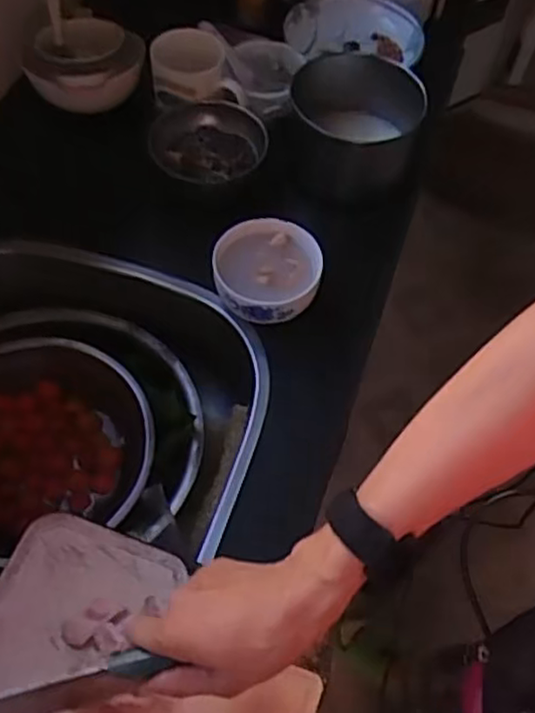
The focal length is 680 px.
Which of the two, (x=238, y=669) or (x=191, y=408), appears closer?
(x=238, y=669)

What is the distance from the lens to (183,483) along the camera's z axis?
66.6 cm

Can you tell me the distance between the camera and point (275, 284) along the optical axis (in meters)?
0.66

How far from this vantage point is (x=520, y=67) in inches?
77.15

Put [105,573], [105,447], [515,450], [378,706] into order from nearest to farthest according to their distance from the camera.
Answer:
[515,450] → [105,573] → [105,447] → [378,706]

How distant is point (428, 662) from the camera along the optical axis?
3.111 feet

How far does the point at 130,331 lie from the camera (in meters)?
0.75

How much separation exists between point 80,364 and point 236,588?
37.1 centimetres

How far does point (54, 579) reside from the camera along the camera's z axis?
1.754 ft

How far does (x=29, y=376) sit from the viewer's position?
725mm

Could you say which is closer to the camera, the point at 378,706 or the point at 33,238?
the point at 33,238

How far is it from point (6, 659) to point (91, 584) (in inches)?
3.07

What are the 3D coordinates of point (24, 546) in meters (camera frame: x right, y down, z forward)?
(-0.194, 0.152, 0.544)

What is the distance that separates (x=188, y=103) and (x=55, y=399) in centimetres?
34.2

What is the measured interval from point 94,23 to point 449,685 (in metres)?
0.95

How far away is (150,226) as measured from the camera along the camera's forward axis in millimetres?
755

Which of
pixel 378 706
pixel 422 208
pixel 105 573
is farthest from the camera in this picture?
pixel 422 208

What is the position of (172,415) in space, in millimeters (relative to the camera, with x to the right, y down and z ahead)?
(-99, 63, 719)

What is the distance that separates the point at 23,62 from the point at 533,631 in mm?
731

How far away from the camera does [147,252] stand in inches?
29.87

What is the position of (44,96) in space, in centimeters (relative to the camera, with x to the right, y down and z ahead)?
(-23.7, -27.7, 75.3)

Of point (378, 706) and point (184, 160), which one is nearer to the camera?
point (184, 160)

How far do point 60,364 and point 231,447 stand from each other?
0.665ft
